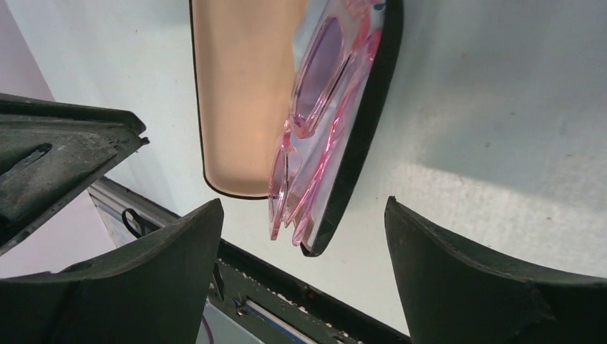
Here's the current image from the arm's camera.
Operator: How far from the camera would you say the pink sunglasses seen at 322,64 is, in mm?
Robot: Estimated at 130 mm.
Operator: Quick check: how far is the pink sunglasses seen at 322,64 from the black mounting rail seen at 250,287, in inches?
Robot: Best guess: 11.6 in.
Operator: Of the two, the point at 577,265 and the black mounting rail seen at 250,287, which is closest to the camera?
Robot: The nearer one is the point at 577,265.
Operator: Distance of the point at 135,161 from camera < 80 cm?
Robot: Yes
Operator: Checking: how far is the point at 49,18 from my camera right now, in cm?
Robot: Maybe 36.0 cm.
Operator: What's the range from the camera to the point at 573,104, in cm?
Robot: 11.5 cm.
